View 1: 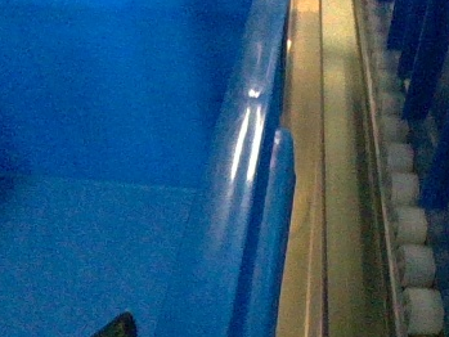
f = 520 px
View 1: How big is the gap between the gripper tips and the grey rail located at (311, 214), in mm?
233

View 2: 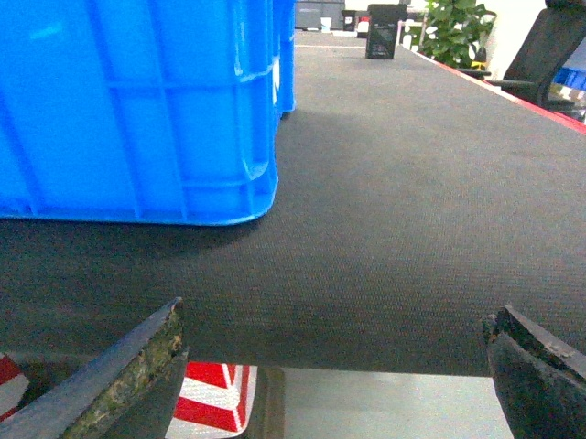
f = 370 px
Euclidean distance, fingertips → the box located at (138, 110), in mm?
152

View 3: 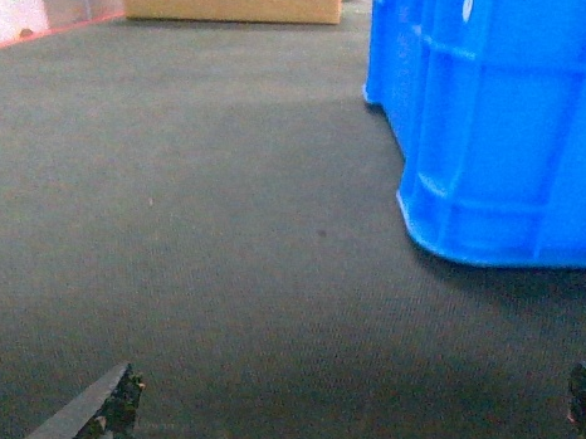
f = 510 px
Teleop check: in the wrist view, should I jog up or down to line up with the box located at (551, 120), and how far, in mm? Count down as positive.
-21

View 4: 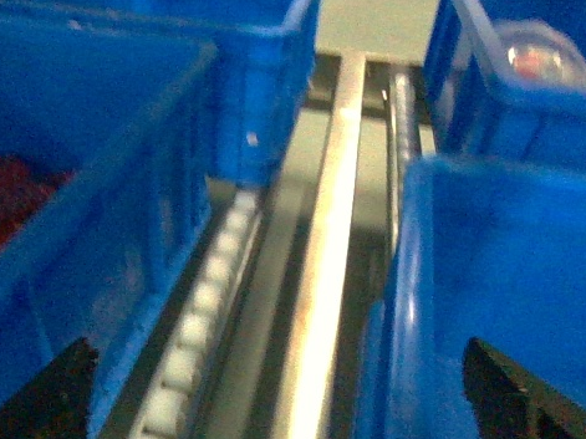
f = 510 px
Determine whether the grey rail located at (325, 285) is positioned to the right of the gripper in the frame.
yes

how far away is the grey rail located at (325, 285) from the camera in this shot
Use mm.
430

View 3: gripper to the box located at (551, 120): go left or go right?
right

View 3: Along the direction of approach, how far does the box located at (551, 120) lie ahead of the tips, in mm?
120

